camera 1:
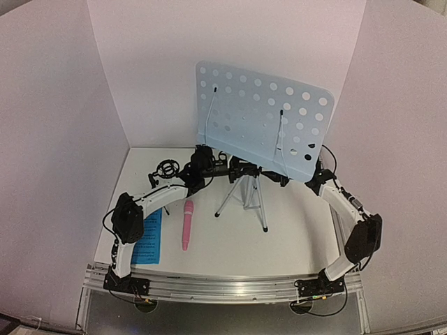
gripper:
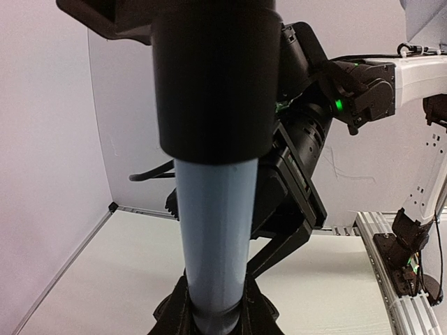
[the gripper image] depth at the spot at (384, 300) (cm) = 35.4
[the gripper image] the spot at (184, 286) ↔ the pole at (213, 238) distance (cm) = 3.8
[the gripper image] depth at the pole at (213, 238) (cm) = 5.7
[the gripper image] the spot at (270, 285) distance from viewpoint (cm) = 43.6
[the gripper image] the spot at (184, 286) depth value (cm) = 8.0
